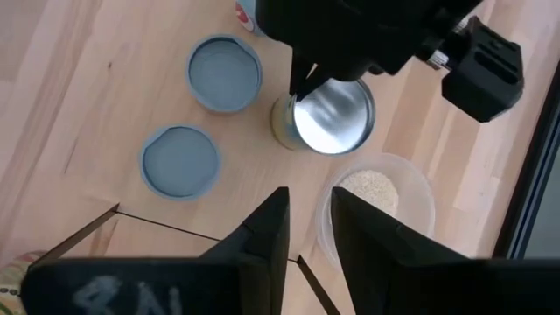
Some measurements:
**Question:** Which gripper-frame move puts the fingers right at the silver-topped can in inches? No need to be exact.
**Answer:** 1 to the right, 0 up and 5 forward

